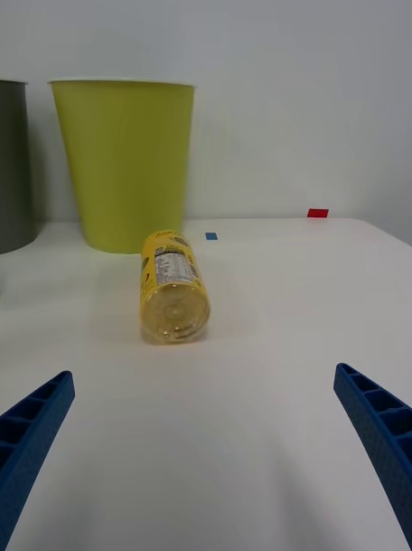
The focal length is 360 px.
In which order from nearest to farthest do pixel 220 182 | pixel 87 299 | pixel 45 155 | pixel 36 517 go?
pixel 36 517 < pixel 87 299 < pixel 45 155 < pixel 220 182

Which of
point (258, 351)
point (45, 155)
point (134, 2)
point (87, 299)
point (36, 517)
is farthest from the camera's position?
point (45, 155)

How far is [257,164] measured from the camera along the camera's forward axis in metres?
0.67

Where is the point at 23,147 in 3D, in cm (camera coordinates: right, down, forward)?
(-26.4, -18.5, 50.9)

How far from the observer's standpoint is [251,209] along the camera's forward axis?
71.6 centimetres

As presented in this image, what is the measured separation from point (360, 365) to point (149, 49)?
1.808 feet

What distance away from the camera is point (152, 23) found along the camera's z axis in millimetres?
540

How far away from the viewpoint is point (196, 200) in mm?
691

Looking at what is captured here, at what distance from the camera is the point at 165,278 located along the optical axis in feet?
1.03

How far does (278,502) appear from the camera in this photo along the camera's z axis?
19.9 cm

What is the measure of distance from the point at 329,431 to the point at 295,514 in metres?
0.07

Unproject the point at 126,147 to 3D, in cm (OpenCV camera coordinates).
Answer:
(-10.3, -16.6, 45.9)

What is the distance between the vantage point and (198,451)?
22.7 centimetres

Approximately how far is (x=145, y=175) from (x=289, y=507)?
1.357 ft

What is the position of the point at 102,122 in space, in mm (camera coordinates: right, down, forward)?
(-129, -191, 439)

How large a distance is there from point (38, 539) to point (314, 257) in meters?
0.47

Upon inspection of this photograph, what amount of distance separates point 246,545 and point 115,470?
0.280 ft

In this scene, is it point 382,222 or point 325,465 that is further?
point 382,222

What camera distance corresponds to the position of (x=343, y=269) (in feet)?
1.65

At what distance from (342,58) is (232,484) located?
66.8 centimetres

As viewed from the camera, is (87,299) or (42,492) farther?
(87,299)

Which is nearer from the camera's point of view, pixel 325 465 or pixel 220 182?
pixel 325 465

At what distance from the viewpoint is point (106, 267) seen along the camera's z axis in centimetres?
48.5
